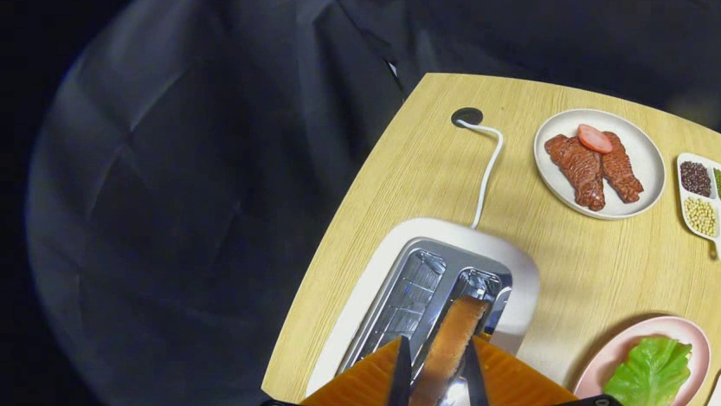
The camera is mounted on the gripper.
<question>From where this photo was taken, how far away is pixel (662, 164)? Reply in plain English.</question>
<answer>Pixel (662, 164) is at a depth of 21.9 centimeters.</answer>
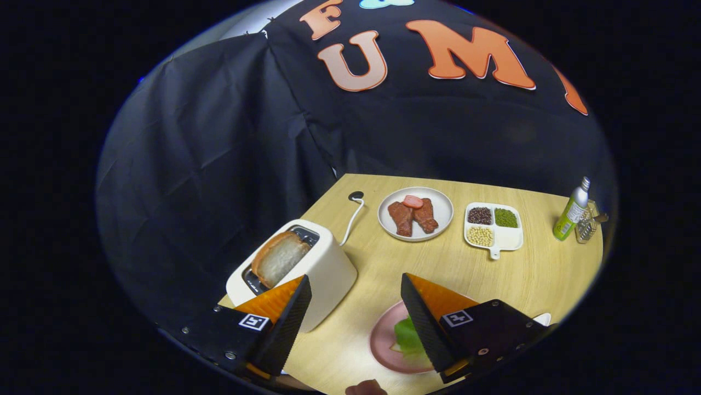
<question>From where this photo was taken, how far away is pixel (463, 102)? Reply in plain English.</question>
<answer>Pixel (463, 102) is at a depth of 40.8 centimeters.</answer>
